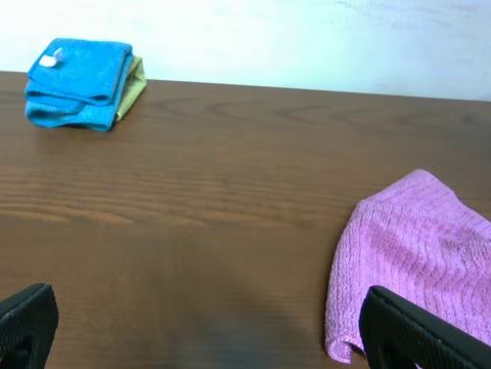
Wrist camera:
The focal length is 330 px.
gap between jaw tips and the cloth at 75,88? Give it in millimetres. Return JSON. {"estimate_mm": 413}
